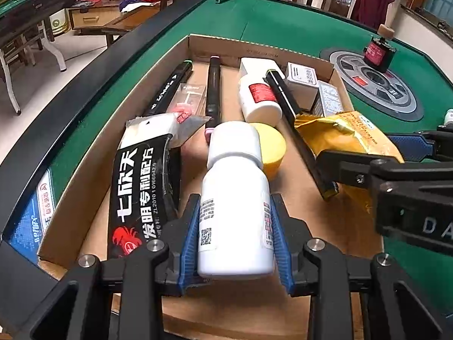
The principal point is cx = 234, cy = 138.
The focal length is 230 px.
Where would the white bottle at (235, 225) be in the camera's coordinate system (x right, y down, z forward)? Give x, y, z in cm. Answer: (0.0, 3.3, 8.7)
